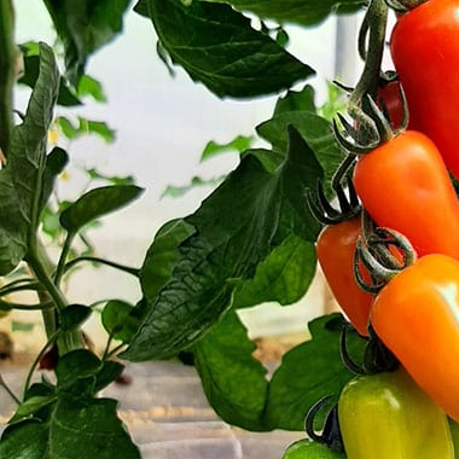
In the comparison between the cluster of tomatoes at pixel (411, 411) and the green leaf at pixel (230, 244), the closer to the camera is the cluster of tomatoes.
